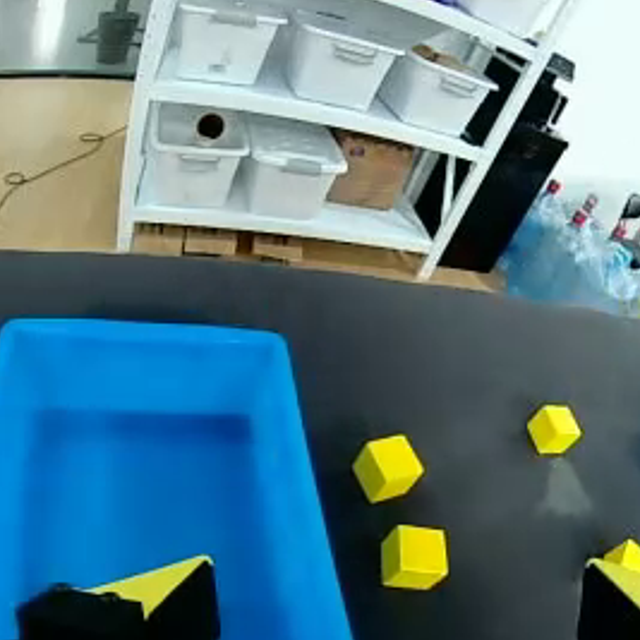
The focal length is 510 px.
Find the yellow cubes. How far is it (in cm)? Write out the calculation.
Pixel: (415, 554)
Opposite edges: (382, 558), (447, 558)
Size in pixels = 447 - 382 = 65 px
True size ~ 3.8 cm
Distance = focal length * true size / size in pixels = 510 * 3.8 / 65 = 29.8 cm
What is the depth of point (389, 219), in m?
1.781
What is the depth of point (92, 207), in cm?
140.8
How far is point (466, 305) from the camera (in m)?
0.531
